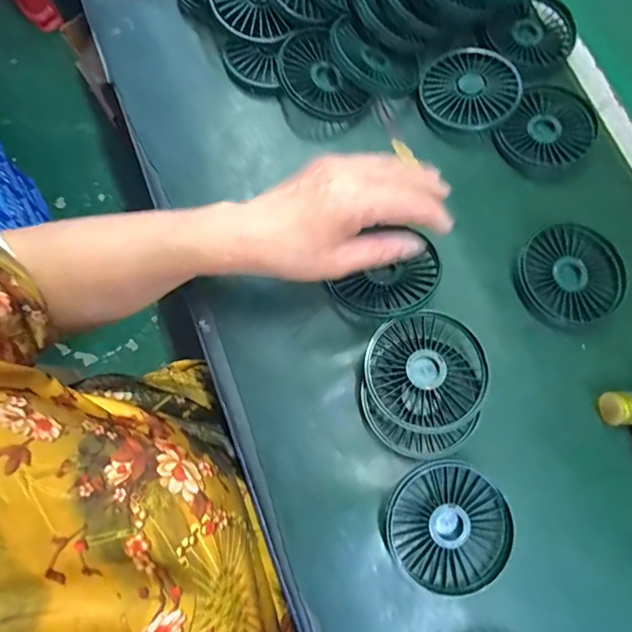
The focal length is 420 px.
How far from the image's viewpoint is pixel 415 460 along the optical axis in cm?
30.5

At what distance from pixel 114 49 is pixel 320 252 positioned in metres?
0.32

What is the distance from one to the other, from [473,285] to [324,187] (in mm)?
166

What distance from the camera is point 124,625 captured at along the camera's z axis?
174 mm

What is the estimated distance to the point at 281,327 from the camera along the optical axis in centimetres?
35.0

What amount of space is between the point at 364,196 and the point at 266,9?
25.6 centimetres

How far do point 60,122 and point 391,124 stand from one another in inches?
46.97

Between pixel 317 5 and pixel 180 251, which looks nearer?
pixel 180 251

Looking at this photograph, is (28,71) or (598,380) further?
(28,71)

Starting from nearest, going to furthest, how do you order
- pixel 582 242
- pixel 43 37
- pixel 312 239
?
pixel 312 239, pixel 582 242, pixel 43 37

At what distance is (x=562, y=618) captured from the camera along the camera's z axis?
32.4cm

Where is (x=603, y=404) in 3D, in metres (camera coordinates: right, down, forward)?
(0.218, 0.067, 0.318)

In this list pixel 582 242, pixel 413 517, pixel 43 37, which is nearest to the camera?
pixel 413 517

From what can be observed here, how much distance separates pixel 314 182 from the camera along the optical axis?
24.3cm

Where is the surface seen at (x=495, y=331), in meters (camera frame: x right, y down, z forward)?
(0.142, 0.012, 0.331)

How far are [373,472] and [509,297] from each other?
176 mm

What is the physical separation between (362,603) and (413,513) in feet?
0.23

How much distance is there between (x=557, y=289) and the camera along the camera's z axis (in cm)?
33.9

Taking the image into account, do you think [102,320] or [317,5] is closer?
[102,320]

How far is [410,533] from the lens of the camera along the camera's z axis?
0.30 m

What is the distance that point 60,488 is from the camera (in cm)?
18.0

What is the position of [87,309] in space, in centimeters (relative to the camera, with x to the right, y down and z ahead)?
(-17.1, -0.5, 31.4)

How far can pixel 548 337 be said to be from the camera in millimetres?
331
